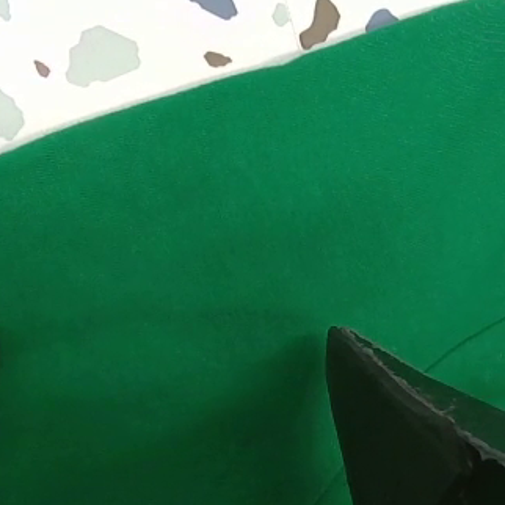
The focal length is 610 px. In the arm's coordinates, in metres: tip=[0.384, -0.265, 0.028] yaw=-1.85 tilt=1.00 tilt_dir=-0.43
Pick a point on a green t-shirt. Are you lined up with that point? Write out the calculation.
Green t-shirt: pixel (450, 184)
Where the gripper would land, going straight down: (153, 340)
Gap right in the picture ≈ 0.090 m
Gap up in the picture ≈ 0.046 m
Picture right, in the arm's axes = (cos(yaw), sin(yaw)) = (cos(-1.85), sin(-1.85)) = (-0.276, -0.961)
Picture up, in the arm's axes = (-sin(yaw), cos(yaw)) = (0.961, -0.276)
Move = gap right × picture right + gap up × picture up = 0.090 × (-0.276, -0.961) + 0.046 × (0.961, -0.276) = (0.019, -0.099) m
New position = tip + move = (0.384, -0.265) + (0.019, -0.099) = (0.403, -0.364) m
Length of the move = √(0.019² + (-0.099)²) = 0.101 m
Lined up (within 0.02 m)? 0.101 ≥ 0.02, so no
